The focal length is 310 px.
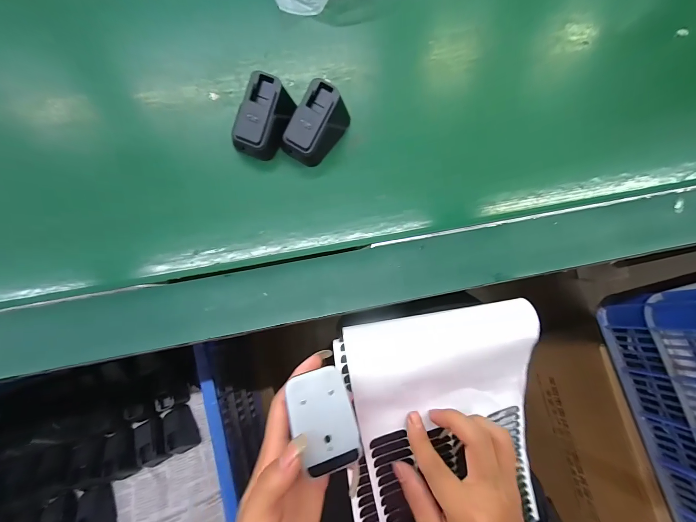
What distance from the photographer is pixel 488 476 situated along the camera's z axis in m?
0.235

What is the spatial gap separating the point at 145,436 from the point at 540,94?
56.22 inches

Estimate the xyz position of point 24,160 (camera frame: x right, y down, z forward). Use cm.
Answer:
(-126.5, -39.0, 120.7)

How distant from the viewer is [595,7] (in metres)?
0.825

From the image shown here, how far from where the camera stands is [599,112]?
967 mm

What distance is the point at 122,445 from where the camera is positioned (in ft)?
1.630

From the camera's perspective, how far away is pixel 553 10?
907 mm

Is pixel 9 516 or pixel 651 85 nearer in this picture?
pixel 9 516

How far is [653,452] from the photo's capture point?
1.819 feet

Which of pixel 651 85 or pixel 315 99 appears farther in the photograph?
pixel 651 85

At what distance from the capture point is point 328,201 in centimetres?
137.7

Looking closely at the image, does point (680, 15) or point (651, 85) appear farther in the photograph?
point (651, 85)

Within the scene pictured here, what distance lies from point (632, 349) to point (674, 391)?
0.078 meters

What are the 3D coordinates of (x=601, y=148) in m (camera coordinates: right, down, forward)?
(0.831, -0.366, 1.012)

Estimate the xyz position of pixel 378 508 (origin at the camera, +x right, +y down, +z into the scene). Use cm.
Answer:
(2.7, 22.3, 27.9)

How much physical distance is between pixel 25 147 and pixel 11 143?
64 mm

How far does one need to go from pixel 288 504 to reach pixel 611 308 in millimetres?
662

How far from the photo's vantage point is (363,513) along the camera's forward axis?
277 millimetres

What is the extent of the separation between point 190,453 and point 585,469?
78.3 centimetres

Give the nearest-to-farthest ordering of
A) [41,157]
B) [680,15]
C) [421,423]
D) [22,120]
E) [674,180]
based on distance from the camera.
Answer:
[421,423]
[674,180]
[680,15]
[22,120]
[41,157]

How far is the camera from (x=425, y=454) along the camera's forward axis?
26.0 centimetres

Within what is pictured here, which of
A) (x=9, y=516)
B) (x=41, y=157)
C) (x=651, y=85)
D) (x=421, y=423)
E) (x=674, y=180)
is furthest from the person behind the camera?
(x=41, y=157)

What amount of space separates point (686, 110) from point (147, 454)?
1370 mm
